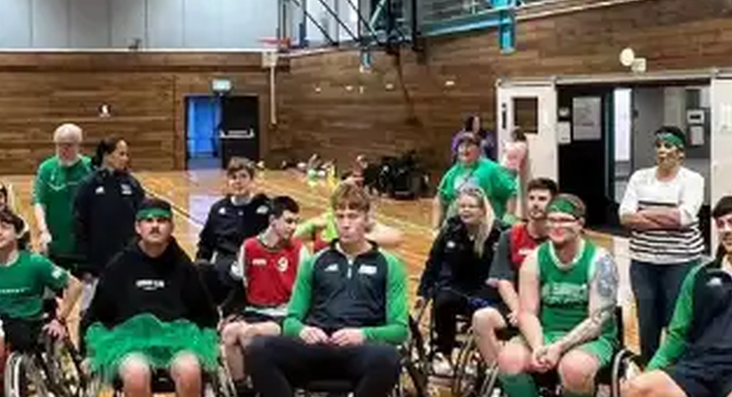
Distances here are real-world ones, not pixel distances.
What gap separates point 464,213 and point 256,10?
2242 cm

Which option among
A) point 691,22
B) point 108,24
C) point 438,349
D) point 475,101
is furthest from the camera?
point 108,24

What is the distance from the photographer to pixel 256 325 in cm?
526

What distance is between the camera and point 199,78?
2742cm

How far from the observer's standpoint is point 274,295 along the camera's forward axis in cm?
552

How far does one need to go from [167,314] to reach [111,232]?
5.83ft

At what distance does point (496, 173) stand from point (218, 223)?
2043mm

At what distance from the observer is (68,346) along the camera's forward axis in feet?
19.2

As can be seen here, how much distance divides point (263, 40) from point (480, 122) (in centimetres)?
1032

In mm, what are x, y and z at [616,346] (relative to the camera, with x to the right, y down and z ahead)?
(998, 593, 5022)

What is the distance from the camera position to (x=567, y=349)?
4.93 meters

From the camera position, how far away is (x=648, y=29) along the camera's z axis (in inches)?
507

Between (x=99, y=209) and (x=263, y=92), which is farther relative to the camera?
(x=263, y=92)

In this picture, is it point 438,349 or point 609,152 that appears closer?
point 438,349

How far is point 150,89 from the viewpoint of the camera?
89.0 ft

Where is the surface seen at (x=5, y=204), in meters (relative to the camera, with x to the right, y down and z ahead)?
(-1.75, 0.03, 6.05)

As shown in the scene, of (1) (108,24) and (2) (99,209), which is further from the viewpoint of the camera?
(1) (108,24)

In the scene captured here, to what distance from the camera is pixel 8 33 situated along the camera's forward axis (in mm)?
26261

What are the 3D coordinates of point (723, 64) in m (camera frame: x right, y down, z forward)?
(3.29, -1.24, 11.60)

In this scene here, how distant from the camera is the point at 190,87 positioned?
89.7 feet

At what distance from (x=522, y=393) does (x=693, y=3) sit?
7.97 metres

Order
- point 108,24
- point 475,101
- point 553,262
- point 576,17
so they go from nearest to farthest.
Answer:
point 553,262 < point 576,17 < point 475,101 < point 108,24

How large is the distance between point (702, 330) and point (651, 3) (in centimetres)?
882
